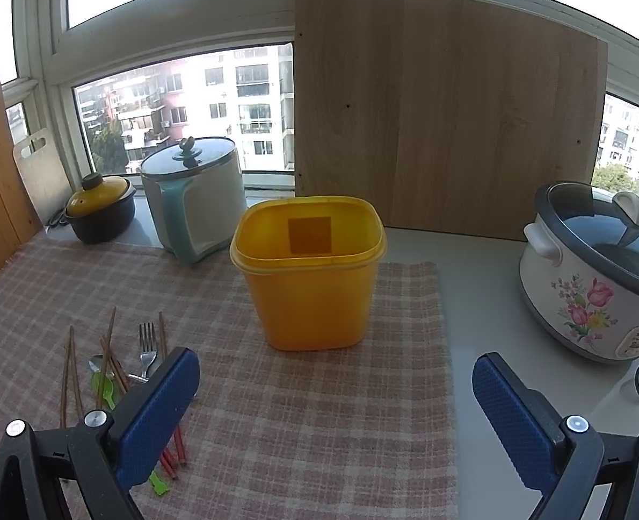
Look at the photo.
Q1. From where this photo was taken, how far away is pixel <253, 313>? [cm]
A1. 42.2

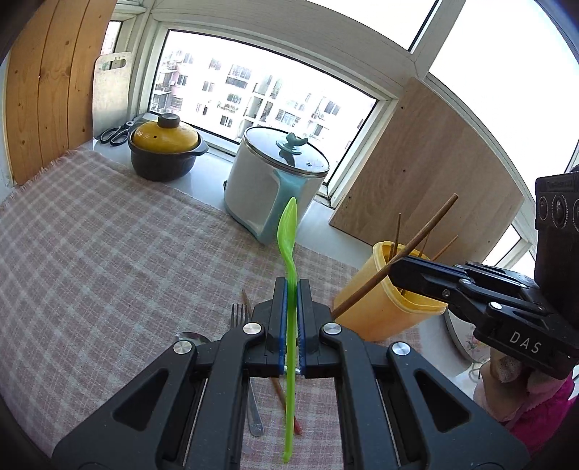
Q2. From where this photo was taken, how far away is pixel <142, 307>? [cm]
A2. 22.7

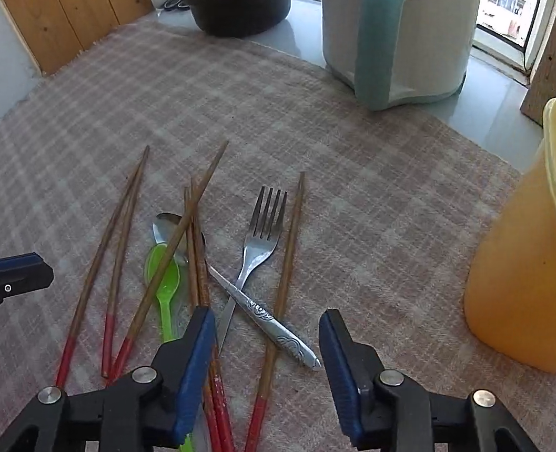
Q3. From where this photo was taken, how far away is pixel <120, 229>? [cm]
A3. 25.9

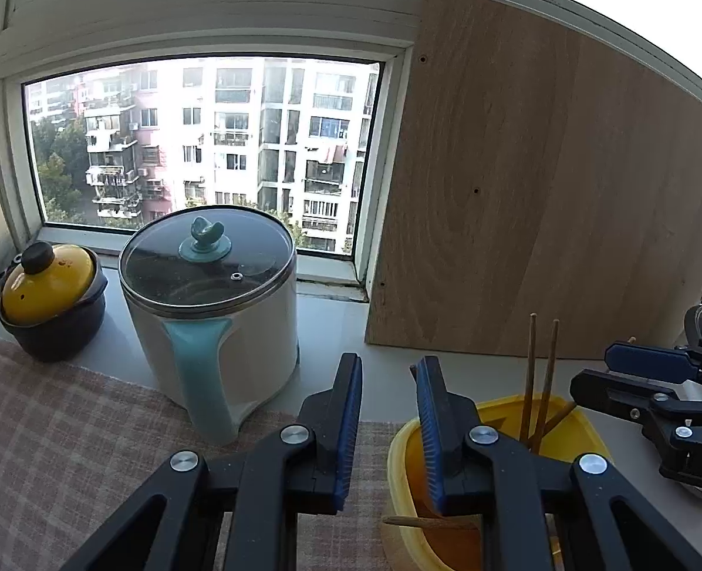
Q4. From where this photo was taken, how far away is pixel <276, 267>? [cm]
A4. 29.5

